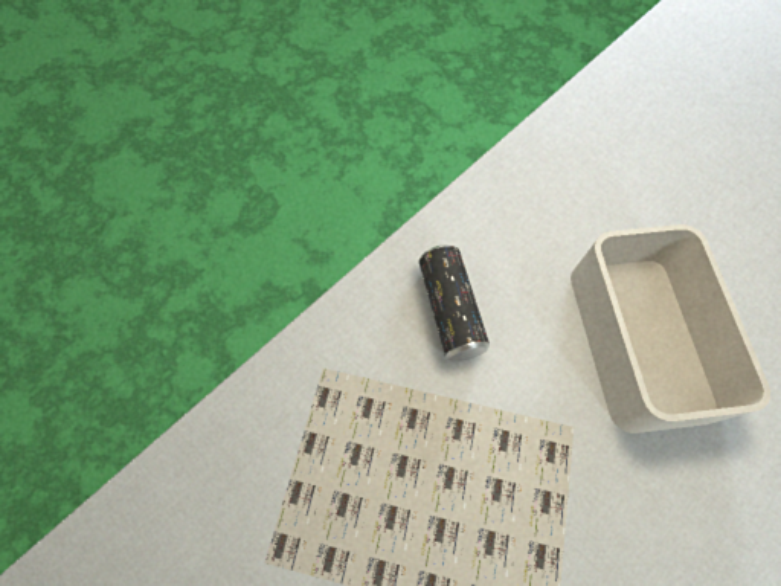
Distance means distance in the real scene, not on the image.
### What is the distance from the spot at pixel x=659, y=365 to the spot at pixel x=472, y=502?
About 27.8 cm.

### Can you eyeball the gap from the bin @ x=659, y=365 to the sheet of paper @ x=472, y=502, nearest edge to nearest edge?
About 4.5 cm.

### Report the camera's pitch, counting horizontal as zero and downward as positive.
About 66 degrees.

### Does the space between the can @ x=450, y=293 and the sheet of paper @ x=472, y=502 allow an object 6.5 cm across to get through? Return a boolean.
False

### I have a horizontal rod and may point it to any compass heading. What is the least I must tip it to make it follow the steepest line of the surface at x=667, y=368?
About 0 degrees.

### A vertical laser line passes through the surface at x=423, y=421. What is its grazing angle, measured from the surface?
About 90 degrees.

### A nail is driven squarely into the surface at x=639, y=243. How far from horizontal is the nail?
About 0 degrees.

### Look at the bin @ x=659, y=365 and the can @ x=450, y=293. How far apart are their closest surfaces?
About 12.8 cm.

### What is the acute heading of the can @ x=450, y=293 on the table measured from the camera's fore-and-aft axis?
About 14 degrees.

